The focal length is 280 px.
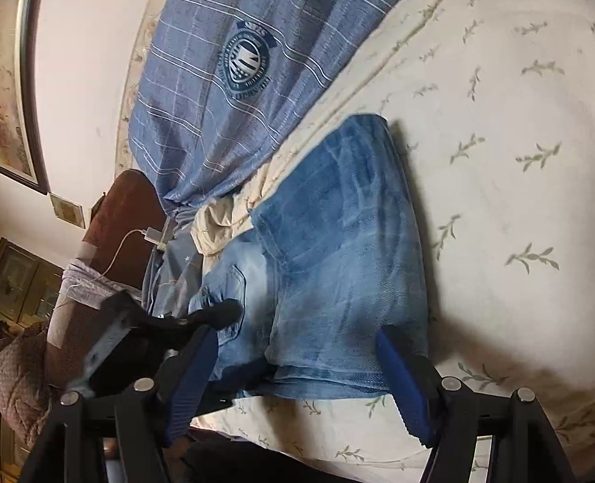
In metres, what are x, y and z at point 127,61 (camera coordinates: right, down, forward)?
(-0.600, -0.654, 0.701)

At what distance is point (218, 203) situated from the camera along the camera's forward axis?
2.149 ft

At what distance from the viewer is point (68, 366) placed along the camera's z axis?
712 mm

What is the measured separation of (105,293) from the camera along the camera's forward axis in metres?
0.904

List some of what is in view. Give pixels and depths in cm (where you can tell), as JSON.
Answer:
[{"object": "jeans", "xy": [333, 260]}, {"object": "blue checked blanket", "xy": [233, 52], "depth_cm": 41.8}]

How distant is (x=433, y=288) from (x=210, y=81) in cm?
55.6

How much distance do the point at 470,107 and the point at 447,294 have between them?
0.403 ft

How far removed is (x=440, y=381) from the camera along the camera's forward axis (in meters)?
0.072

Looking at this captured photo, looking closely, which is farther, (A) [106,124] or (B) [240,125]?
(A) [106,124]

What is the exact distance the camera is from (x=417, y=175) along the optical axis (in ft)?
0.581

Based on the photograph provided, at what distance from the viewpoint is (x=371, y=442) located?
14.2cm

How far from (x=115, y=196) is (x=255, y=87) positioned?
37.72 inches

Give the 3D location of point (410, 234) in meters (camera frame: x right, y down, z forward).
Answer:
(0.064, -0.004, 0.148)

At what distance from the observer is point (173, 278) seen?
67.7 centimetres

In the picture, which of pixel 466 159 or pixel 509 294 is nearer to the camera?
pixel 509 294

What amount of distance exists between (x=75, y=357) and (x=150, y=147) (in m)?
0.843

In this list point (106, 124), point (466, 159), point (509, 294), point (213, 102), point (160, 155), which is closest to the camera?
point (509, 294)

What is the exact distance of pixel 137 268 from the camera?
0.984 m
